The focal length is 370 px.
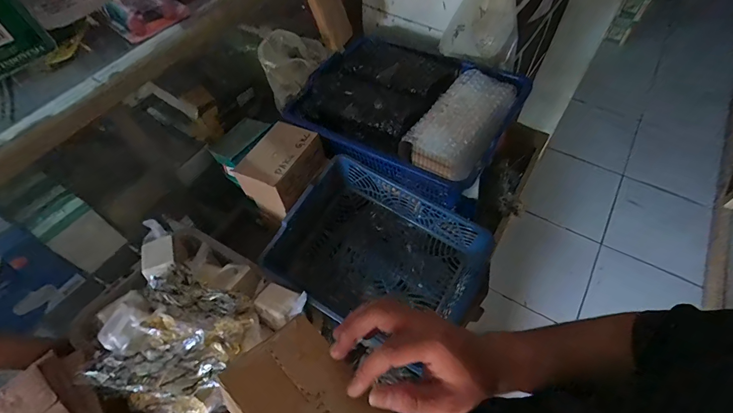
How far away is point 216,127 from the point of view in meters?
0.648

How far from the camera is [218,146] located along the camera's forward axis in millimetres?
635

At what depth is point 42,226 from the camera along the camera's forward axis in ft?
1.675

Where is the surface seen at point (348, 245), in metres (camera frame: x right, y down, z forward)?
(-0.032, 0.067, 0.639)

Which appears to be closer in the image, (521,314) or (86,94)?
(86,94)

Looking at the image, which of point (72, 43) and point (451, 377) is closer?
point (451, 377)

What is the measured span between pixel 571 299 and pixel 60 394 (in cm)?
140.2

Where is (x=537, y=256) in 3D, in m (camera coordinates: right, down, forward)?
(0.598, 0.175, 1.297)

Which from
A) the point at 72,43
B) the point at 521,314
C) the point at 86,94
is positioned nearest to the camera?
the point at 86,94

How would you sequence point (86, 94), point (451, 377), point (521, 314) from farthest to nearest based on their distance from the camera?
point (521, 314), point (86, 94), point (451, 377)

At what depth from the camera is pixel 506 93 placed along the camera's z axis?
0.597 meters

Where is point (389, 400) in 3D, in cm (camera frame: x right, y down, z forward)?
(1.7, 13.9, 26.6)

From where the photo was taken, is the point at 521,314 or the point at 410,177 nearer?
the point at 410,177

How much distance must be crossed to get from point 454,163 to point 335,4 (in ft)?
1.074

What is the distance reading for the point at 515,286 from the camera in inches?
53.28

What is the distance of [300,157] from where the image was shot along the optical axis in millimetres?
557

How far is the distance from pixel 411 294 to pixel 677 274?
1350 millimetres

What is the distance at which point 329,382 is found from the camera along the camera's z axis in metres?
0.287

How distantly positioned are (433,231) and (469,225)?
0.077 metres

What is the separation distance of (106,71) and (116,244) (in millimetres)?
286

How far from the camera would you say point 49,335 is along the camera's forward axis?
0.519 metres

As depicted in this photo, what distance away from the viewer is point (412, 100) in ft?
1.936

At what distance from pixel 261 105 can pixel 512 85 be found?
447 mm
